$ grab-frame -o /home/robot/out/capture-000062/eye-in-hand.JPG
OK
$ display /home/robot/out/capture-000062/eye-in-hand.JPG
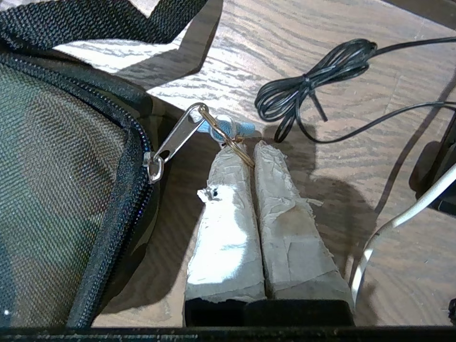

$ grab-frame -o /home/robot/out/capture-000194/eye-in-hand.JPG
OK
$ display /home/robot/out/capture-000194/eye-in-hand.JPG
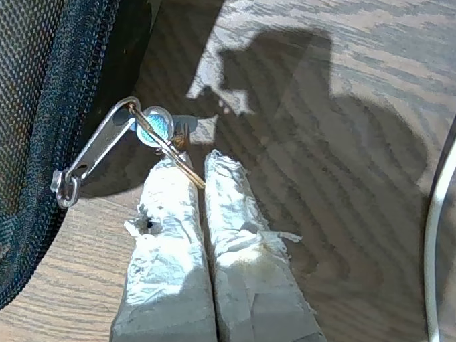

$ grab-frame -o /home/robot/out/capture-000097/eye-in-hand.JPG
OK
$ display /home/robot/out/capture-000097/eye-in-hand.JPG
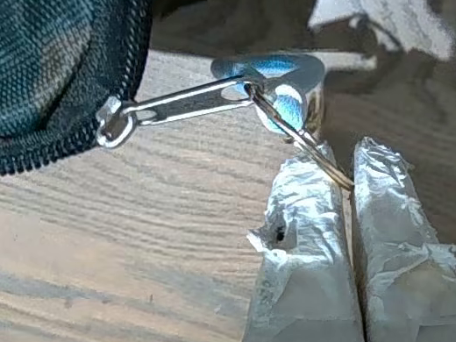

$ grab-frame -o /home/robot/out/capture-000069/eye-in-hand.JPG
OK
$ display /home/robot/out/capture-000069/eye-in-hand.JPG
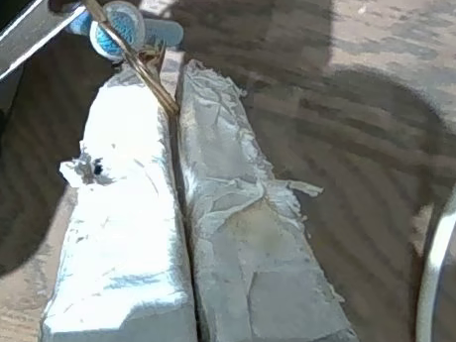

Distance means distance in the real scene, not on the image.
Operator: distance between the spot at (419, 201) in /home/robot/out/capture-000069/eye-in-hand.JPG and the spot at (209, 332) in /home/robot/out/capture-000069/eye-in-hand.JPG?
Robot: approx. 10.3 inches
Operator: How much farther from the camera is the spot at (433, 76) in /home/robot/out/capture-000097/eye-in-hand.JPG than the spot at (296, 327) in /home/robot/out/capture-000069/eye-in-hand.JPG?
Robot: 7.4 inches
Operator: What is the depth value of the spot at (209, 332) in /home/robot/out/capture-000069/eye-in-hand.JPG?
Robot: approx. 3.1 inches
